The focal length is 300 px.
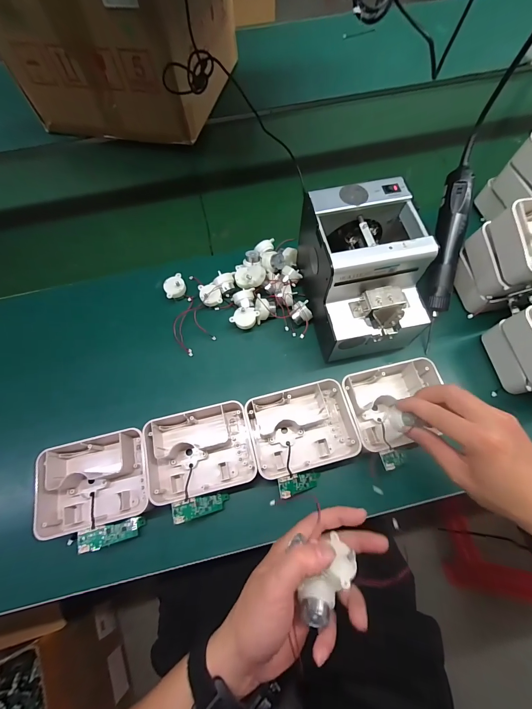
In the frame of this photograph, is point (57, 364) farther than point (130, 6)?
Yes

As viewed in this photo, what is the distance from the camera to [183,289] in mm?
471

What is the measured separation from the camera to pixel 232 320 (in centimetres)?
44.5

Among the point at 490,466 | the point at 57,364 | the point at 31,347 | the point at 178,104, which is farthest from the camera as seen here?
the point at 57,364

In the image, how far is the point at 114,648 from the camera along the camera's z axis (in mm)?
826

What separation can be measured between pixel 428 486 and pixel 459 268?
0.33 meters

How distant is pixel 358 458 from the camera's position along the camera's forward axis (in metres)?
0.42

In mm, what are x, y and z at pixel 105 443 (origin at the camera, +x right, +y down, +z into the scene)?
(-213, 117, 396)

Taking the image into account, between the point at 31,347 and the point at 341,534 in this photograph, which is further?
the point at 31,347

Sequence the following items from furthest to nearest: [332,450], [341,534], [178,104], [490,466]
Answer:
[178,104]
[332,450]
[341,534]
[490,466]

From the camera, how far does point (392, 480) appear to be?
0.41m

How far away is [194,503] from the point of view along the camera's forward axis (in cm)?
34.6

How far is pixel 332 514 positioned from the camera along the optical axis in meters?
0.28

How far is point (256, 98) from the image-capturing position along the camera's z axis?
84.3 centimetres

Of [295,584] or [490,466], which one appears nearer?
[295,584]

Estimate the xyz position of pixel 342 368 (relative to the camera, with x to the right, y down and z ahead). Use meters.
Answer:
(0.116, 0.021, 0.453)

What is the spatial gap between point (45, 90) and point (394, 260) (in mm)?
748

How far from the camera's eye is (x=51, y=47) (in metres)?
0.53

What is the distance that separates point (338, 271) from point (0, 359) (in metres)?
0.73

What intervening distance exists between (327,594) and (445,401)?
0.678 feet

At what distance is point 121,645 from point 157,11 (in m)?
1.43

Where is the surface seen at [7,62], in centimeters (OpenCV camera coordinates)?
(-47.7, -54.0, 55.3)

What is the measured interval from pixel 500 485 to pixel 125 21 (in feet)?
2.64
